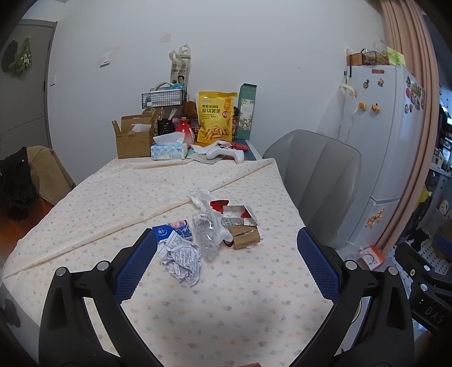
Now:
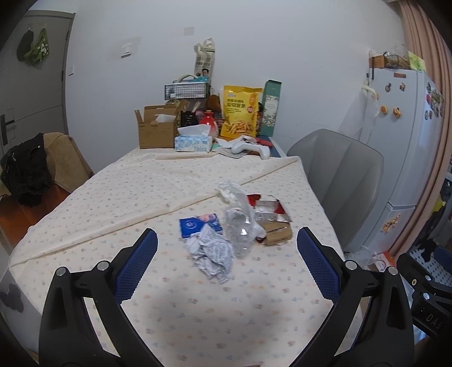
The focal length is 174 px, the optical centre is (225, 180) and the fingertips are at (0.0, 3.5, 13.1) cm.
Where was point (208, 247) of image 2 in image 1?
[175, 252]
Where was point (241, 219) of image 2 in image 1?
[205, 225]
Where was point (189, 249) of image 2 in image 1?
[158, 255]
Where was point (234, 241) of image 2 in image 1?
[202, 245]
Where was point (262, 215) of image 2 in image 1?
[229, 220]
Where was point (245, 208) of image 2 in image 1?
[210, 214]
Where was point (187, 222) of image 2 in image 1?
[159, 230]
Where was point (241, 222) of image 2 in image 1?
[206, 227]
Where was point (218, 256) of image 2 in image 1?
[184, 260]
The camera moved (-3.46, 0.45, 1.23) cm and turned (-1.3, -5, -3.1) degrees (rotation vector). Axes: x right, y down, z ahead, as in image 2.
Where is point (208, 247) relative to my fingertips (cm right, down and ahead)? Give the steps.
Match in image 1: (175, 252)
Lens distortion: too large to triangulate
Estimated depth: about 23.0 cm
Right of the camera: about -2.4 cm
Down from the camera: about 9.3 cm
Offset = (right, down, depth) - fingertips = (-2.4, 9.3, 23.0) - (0.0, 3.5, 13.1) = (-2.4, 5.8, 9.9) cm
Is that point where the fingertips would close? no
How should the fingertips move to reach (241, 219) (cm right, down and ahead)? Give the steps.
Match in image 1: (205, 225)
Lens distortion: small
With the camera's turn undone = (205, 225) rotated by (1.3, 5, 3.1) degrees = (218, 220)
Shift in x = 218 - 241 = -23 px
Pixels from centre = 218 - 225 = -7 px
Depth = (focal length * move right - pixels from centre * move ahead) / shift = (174 * (-3.46) - (-7) * 1.23) / (-23) = (-602.04 - (-8.61)) / (-23) = -593.43 / (-23) = 25.8 cm
Right of the camera = (x - centre x) * depth / focal length = (241 - 225) * 25.8 / 174 = 2.4 cm
Down from the camera = (y - centre y) * depth / focal length = (219 - 180) * 25.8 / 174 = 5.8 cm
Offset = (right, down, depth) - fingertips = (2.4, 5.8, 25.8) - (0.0, 3.5, 13.1) = (2.4, 2.3, 12.7) cm
Is that point where the fingertips would close? no
